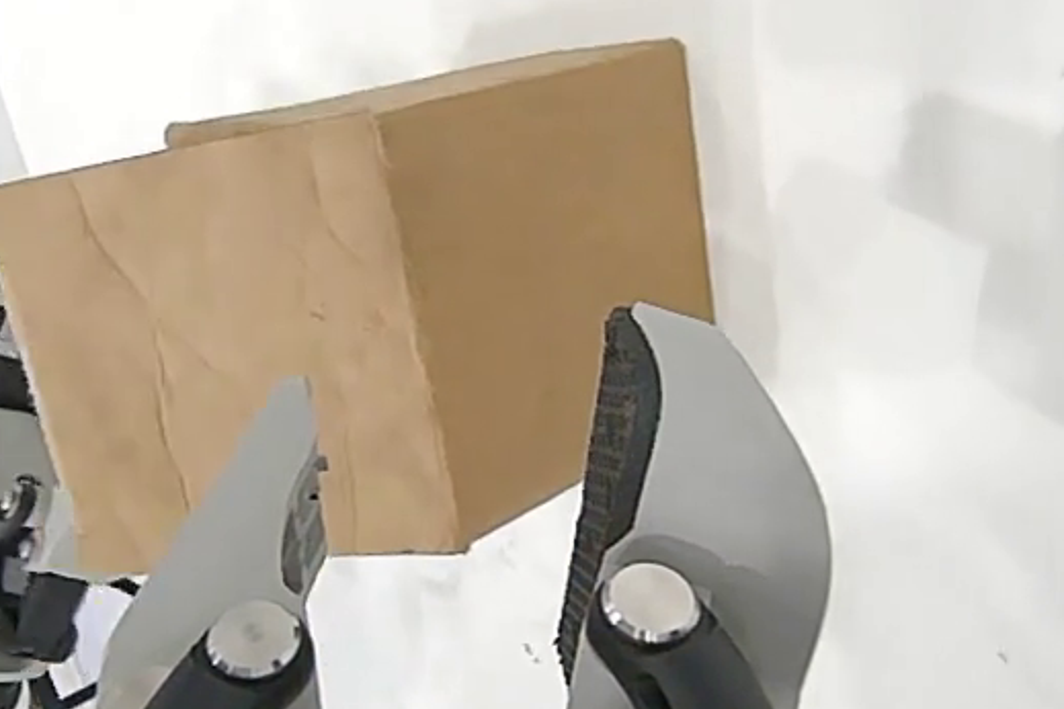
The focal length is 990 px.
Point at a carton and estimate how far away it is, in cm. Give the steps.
Position in the image: (367, 308)
Endpoints: (319, 104), (406, 554)
Apparent size = √((406 − 319)² + (554 − 104)²) = 458 px
Real size ≈ 7.9 cm
Depth = focal length × real size / apparent size = 990 × 7.9 / 458 = 17.1 cm
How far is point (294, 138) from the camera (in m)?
0.158
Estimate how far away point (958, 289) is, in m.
0.171
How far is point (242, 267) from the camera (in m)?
0.171
